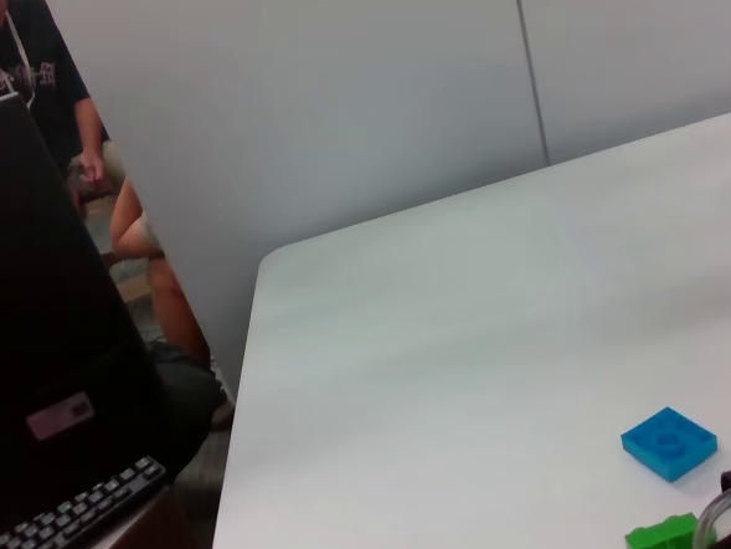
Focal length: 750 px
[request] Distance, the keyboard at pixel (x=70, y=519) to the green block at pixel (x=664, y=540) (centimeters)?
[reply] 60.4
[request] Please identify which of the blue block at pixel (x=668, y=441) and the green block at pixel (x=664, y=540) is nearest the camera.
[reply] green block
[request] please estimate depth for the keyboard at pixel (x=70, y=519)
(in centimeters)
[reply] 74.5
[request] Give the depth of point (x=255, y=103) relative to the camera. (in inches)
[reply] 26.8
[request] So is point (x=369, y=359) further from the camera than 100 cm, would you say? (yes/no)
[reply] No.
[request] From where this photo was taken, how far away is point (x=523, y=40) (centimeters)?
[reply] 67.5
